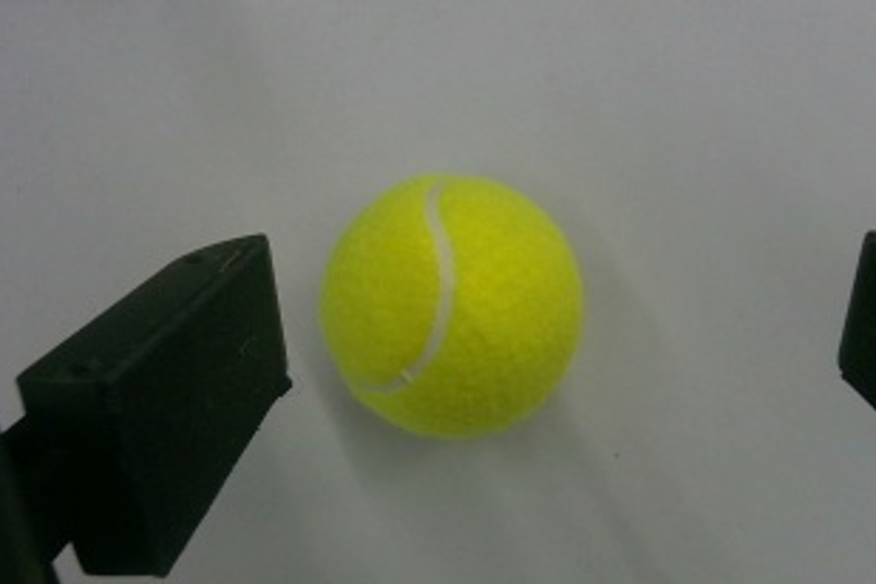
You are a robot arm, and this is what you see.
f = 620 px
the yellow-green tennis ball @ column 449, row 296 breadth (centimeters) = 6
